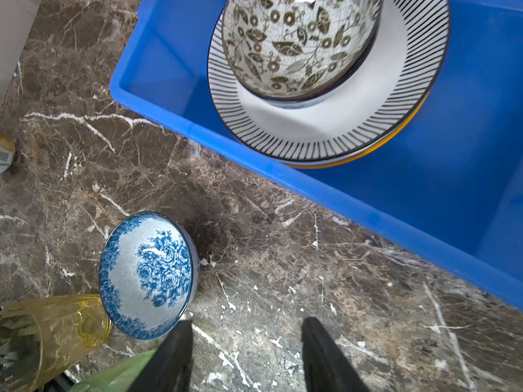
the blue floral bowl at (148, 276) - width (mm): 109
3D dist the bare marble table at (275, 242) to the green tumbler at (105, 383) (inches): 7.6
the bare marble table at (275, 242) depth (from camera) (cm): 26.0
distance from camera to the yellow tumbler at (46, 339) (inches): 9.1
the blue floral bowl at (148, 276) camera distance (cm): 28.7
